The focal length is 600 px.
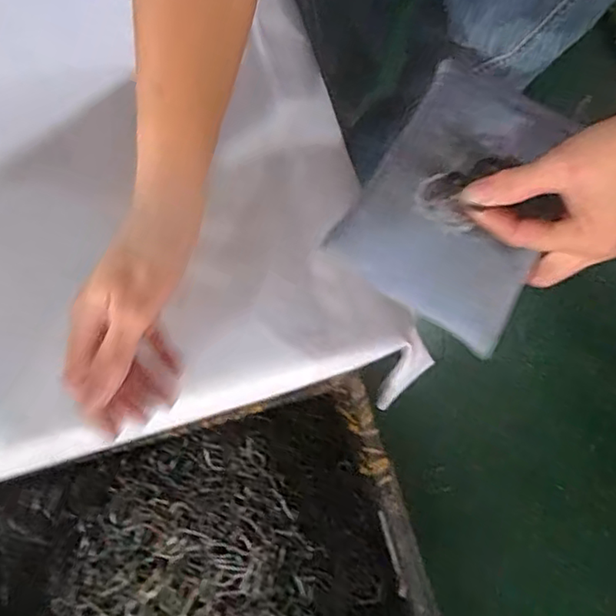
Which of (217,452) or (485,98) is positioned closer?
(485,98)

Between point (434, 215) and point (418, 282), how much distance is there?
4.2cm

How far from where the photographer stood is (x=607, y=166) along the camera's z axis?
0.312 m

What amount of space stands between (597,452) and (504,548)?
250 millimetres

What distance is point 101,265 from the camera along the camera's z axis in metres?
0.322

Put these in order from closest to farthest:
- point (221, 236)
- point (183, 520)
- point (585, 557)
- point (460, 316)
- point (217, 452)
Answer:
1. point (460, 316)
2. point (221, 236)
3. point (183, 520)
4. point (217, 452)
5. point (585, 557)

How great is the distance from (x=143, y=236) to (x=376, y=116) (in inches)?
16.34

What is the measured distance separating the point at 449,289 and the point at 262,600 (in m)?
0.279

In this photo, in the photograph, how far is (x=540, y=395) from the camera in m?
1.264

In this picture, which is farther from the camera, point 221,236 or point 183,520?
point 183,520

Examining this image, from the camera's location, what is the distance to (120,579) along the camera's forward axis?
0.456m

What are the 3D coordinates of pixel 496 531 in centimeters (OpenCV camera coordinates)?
(35.1, 40.3, 125.4)

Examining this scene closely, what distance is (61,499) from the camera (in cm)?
53.3

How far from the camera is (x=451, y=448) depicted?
1321 millimetres

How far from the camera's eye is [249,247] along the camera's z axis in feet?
1.415

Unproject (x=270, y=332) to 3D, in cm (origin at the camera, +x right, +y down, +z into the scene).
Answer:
(-2.7, 1.3, 41.8)

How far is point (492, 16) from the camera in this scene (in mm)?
463

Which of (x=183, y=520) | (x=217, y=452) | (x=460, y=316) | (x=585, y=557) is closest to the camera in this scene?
(x=460, y=316)

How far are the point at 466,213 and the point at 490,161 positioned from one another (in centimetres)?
4.2

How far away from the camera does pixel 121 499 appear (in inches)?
19.02

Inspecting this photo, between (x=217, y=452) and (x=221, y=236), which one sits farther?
(x=217, y=452)

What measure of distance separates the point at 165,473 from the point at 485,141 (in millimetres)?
359

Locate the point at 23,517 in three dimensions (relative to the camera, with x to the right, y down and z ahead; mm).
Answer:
(-244, 171, 535)
